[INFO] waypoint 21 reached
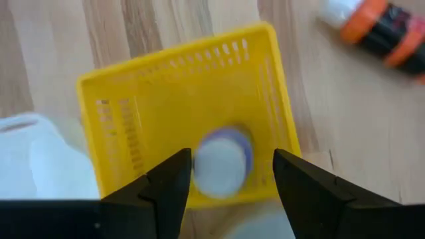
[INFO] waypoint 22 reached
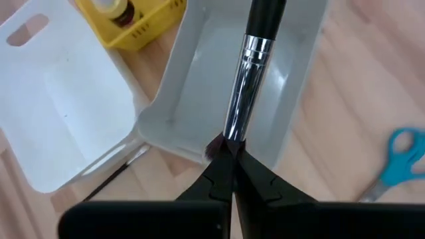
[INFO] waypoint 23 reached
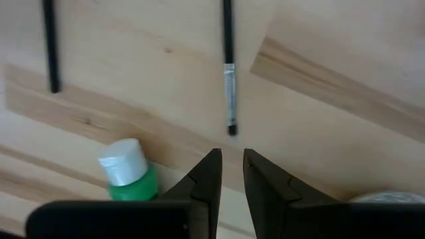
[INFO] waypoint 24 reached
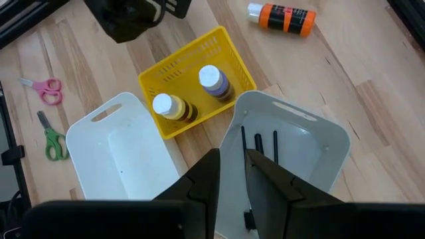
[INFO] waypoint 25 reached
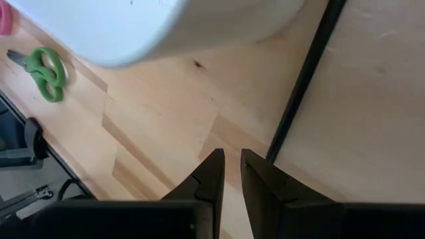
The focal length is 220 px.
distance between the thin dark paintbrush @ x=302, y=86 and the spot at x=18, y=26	30.5 centimeters
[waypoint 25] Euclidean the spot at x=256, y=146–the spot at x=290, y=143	1.9 centimeters
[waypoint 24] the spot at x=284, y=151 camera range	32.4 centimeters
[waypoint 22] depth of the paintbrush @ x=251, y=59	8.5 centimeters
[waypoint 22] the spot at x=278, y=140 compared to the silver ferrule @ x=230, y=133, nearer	The silver ferrule @ x=230, y=133
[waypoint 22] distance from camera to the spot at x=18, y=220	31.4 centimeters
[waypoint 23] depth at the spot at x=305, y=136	15.3 centimeters
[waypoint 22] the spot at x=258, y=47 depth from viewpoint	8.3 centimeters
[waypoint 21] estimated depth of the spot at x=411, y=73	15.6 centimeters
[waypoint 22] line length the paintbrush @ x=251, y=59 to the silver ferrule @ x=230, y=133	3.4 centimeters
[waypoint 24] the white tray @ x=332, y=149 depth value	27.8 centimeters
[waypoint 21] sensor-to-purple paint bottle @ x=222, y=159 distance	10.2 centimeters
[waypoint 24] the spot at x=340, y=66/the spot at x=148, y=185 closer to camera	The spot at x=340, y=66
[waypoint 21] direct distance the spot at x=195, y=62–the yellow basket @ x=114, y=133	9.4 centimeters
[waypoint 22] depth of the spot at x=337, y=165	25.0 centimeters
